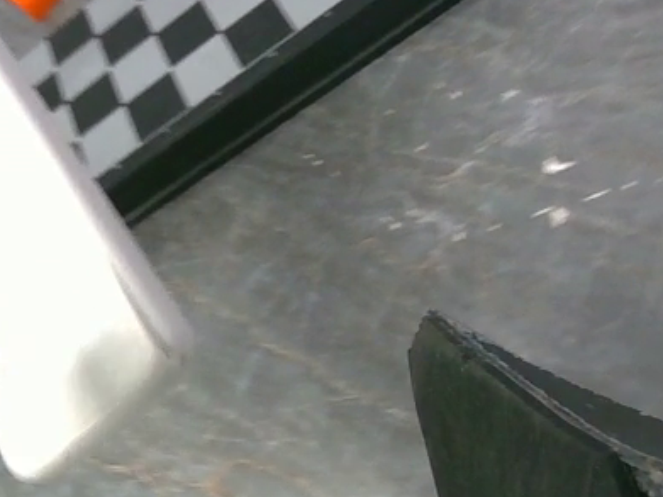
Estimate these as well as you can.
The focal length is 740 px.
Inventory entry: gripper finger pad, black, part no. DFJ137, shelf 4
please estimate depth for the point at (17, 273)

16.7 centimeters

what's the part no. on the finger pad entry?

DFJ137

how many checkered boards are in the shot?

There is one checkered board, partly in view.

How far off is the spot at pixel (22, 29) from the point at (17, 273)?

46.5 centimeters

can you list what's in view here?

A black and white checkered board with a dark edge, a glossy white object, a dark worn piece with a ragged edge, a bit of something orange, and small white flecks on a grey surface.

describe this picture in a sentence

A tilted close-up of a scuffed grey surface with white flecks on it, a dark-edged checkered board at the upper left, a blurry white object at the left and a dark worn piece at the lower right.

